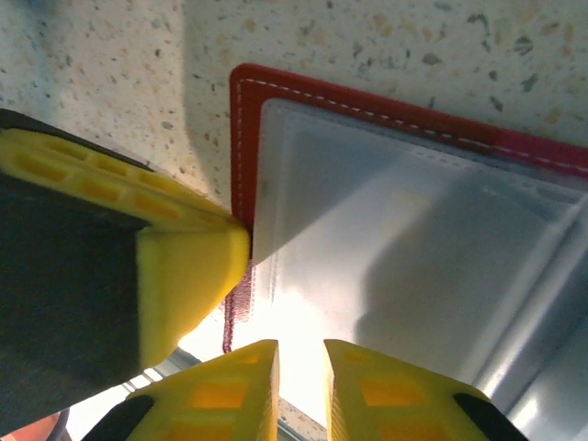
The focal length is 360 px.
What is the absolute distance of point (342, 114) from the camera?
0.073m

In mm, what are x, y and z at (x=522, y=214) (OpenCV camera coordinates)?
(40, -2, 62)

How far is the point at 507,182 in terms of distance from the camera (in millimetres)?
61

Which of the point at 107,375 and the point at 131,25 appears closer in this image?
the point at 107,375

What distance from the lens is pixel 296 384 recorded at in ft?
0.427

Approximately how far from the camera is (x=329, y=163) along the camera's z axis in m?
0.079

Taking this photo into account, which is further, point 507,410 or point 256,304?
point 256,304

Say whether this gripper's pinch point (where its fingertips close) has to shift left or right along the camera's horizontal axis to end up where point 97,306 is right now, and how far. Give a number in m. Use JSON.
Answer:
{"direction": "left", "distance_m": 0.040}

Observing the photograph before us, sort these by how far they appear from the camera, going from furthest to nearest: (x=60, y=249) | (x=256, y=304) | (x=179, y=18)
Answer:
1. (x=256, y=304)
2. (x=179, y=18)
3. (x=60, y=249)

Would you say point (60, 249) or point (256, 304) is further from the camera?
point (256, 304)

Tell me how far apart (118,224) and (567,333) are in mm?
84

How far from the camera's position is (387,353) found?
93 millimetres

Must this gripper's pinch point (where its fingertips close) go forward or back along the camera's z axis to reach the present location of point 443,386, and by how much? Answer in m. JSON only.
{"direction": "back", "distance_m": 0.028}

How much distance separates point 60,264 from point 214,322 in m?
0.086

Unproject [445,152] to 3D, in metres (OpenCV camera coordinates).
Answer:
(0.027, -0.013, 0.065)

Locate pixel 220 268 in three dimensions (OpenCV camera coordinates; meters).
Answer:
(-0.019, 0.011, 0.092)

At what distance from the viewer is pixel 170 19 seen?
0.090 metres

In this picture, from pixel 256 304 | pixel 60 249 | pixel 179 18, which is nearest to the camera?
pixel 60 249

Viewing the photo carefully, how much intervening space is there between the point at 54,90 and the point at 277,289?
0.112 metres

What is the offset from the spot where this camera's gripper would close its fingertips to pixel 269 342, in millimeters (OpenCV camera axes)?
(-8, -6, -6)

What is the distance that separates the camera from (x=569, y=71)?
0.054 meters

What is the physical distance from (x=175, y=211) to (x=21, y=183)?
3.1 centimetres

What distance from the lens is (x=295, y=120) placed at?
7.9 centimetres

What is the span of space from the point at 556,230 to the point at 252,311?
0.292 ft

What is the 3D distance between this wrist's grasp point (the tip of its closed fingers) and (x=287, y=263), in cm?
2.5

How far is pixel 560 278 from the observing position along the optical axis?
0.062 meters

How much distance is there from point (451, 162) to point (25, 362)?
0.088 metres
